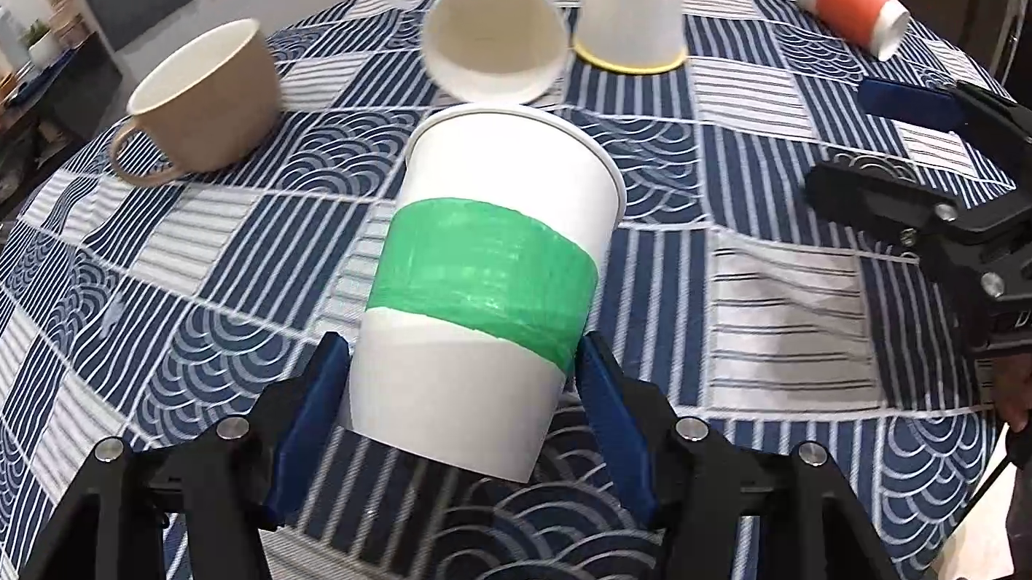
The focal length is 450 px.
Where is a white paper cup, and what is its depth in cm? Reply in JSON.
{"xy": [511, 202], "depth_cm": 10.9}
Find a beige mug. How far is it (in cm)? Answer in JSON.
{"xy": [211, 100], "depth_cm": 21.8}
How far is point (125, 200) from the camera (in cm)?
27.7
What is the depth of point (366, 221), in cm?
20.7
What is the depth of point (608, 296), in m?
0.158
